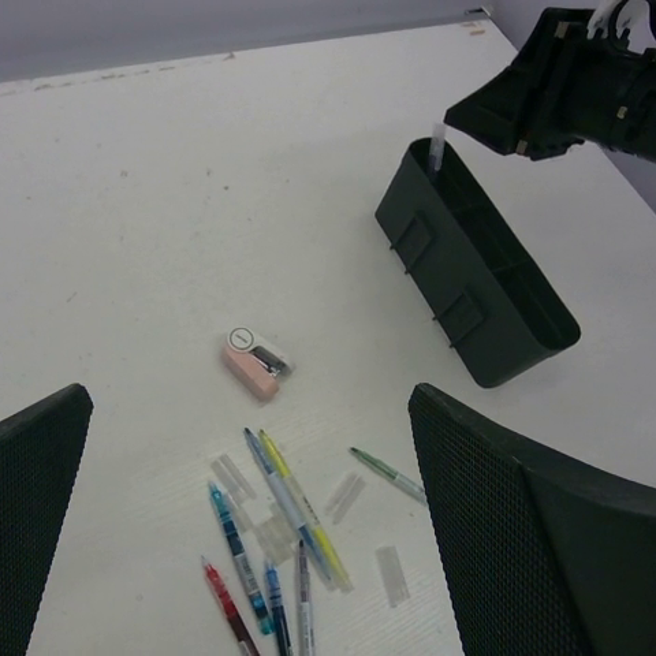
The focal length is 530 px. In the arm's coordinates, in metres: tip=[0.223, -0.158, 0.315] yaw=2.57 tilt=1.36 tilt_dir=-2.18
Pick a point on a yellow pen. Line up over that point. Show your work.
Yellow pen: at (267, 440)
Where the gripper would land: (192, 555)
Offset right in the picture ≈ 0.056 m
Offset up in the picture ≈ 0.092 m
Picture right, in the arm's axes = (cos(yaw), sin(yaw)) = (cos(2.57), sin(2.57)) = (-0.841, 0.541)
Picture up, in the arm's axes = (-sin(yaw), cos(yaw)) = (-0.541, -0.841)
Move = offset right × picture right + offset up × picture up = 0.056 × (-0.841, 0.541) + 0.092 × (-0.541, -0.841) = (-0.097, -0.047) m
New position = tip + move = (0.223, -0.158) + (-0.097, -0.047) = (0.126, -0.205) m
Length of the move = √((-0.097)² + (-0.047)²) = 0.108 m
Lined up to begin with (within 0.02 m)? 0.108 ≥ 0.02, so no
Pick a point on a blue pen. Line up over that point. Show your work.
Blue pen: at (220, 506)
Where the gripper would land: (192, 555)
Offset right in the picture ≈ 0.019 m
Offset up in the picture ≈ 0.036 m
Picture right, in the arm's axes = (cos(yaw), sin(yaw)) = (cos(2.57), sin(2.57)) = (-0.841, 0.541)
Picture up, in the arm's axes = (-sin(yaw), cos(yaw)) = (-0.541, -0.841)
Move = offset right × picture right + offset up × picture up = 0.019 × (-0.841, 0.541) + 0.036 × (-0.541, -0.841) = (-0.035, -0.020) m
New position = tip + move = (0.223, -0.158) + (-0.035, -0.020) = (0.188, -0.178) m
Length of the move = √((-0.035)² + (-0.020)²) = 0.040 m
Lined up to begin with (within 0.02 m)? 0.040 ≥ 0.02, so no
